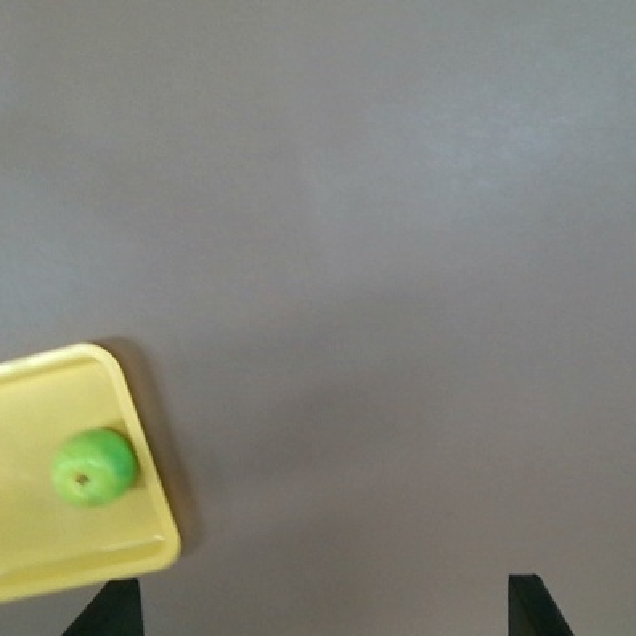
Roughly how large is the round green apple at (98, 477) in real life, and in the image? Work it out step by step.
True span ≈ 7.6 cm
Edges: (77, 435), (110, 501)
Span in pixels = √((110 - 77)² + (501 - 435)²) = 74 px
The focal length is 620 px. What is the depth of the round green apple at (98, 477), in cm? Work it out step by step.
Distance from the camera = focal length × true span / span in pixels = 620 × 7.6 / 74 = 63.7 cm
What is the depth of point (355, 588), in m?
0.71
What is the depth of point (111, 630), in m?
0.13
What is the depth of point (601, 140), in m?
0.59
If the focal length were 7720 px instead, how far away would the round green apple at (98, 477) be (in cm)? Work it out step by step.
Distance from the camera = focal length × true span / span in pixels = 7720 × 7.6 / 74 = 792.9 cm
